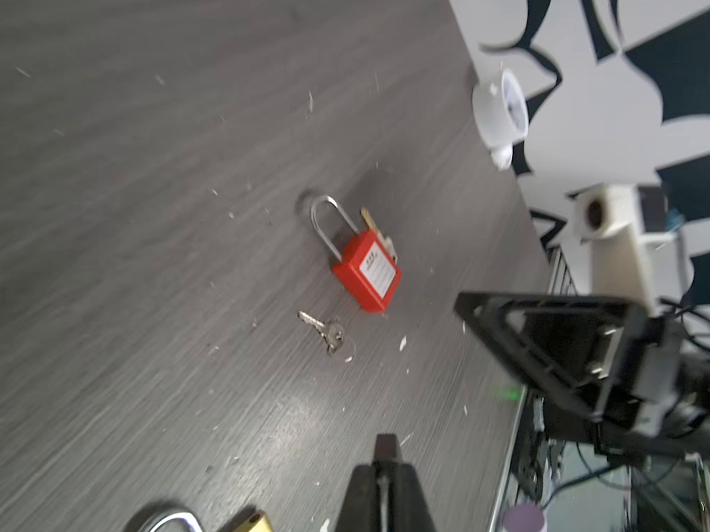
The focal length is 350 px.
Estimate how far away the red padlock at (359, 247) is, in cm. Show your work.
Physical span ~ 3.9 cm
Edges: (332, 266), (377, 236)
Apparent span = sqrt((377 - 332)**2 + (266 - 236)**2) = 54 px
Distance = focal length * physical span / apparent span = 350 * 3.9 / 54 = 25.3 cm
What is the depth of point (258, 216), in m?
0.216
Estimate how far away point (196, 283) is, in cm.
18.4
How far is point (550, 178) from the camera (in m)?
0.600
